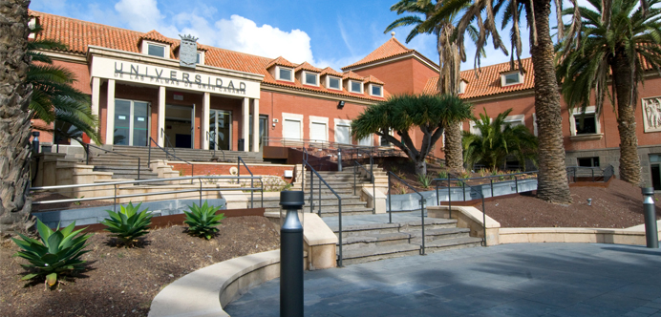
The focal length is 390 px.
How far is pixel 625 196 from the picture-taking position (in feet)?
47.8

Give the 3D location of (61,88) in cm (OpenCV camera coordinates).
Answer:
(-711, -186, 1038)

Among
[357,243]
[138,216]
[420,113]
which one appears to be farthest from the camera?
[420,113]

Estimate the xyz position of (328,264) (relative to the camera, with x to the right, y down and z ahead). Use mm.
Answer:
(-37, 1670, 6152)

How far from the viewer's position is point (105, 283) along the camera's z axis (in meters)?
4.12

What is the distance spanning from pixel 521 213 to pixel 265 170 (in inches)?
398

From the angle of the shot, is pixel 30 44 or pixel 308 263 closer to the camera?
pixel 308 263

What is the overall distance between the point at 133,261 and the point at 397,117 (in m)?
12.1

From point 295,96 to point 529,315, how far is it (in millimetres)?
22239

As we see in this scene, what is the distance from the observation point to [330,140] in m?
26.4

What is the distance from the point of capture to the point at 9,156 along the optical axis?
4.78m

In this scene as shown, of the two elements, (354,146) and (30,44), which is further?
(354,146)

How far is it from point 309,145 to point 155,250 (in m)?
18.1

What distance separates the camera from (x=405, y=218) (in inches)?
389

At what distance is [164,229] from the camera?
6.29m

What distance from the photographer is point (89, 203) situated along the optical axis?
974 cm

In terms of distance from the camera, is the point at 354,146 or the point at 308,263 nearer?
the point at 308,263

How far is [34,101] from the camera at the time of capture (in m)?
8.97

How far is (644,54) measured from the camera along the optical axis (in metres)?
17.7

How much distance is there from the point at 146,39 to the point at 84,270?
61.9ft

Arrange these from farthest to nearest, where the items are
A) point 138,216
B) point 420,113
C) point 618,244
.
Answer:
point 420,113 > point 618,244 > point 138,216

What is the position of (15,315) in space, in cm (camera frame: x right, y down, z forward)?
(-273, 136, 341)

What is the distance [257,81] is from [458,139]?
11.1m
